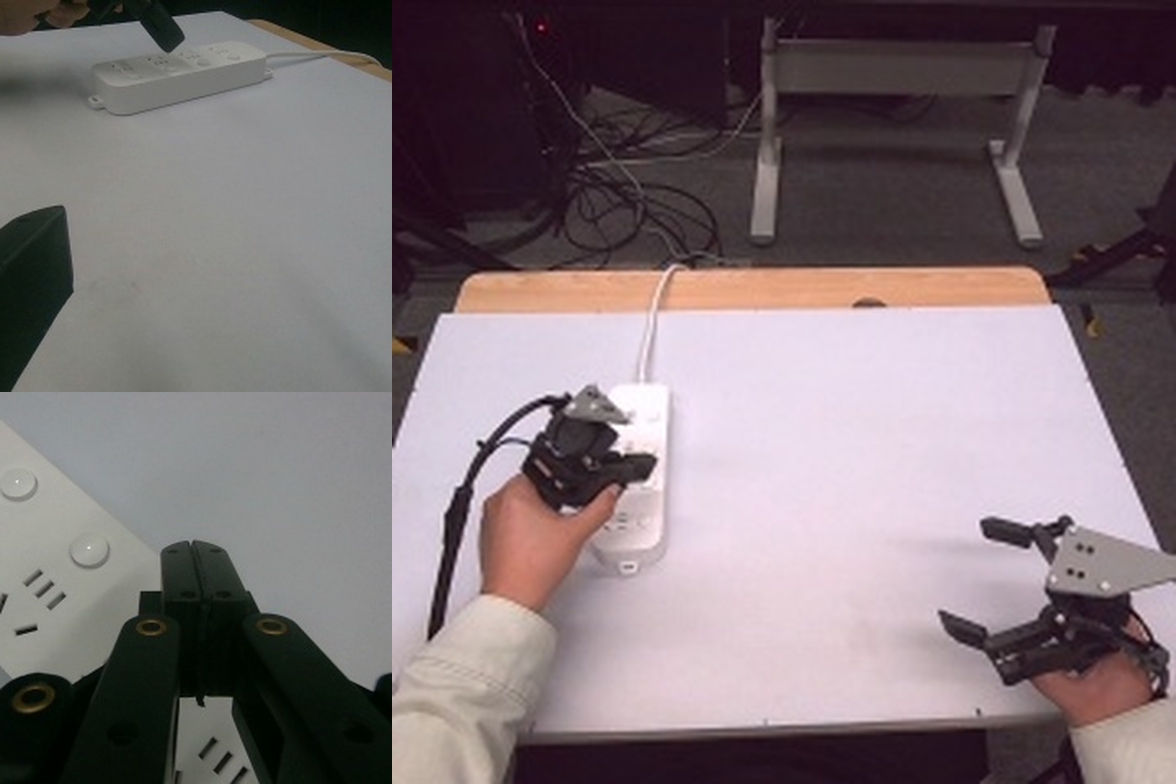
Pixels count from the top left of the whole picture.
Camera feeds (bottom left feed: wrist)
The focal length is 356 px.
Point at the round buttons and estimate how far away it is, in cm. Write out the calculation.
Location: (89, 551)
Endpoints: (69, 550), (108, 550)
Size in the image = 108 - 69 = 39 px
Real size ~ 1.5 cm
Depth = focal length * real size / size in the image = 356 * 1.5 / 39 = 13.7 cm
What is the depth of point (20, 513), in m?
0.141
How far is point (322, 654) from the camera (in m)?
0.069
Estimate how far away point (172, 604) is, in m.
0.084
